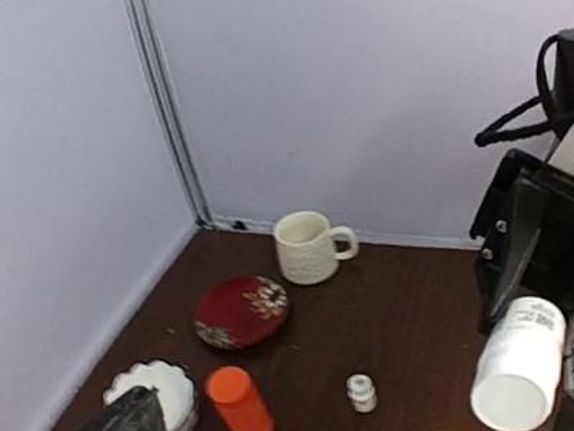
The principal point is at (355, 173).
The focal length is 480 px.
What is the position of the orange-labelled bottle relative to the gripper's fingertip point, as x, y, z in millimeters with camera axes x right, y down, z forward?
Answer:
(-135, 188, 385)
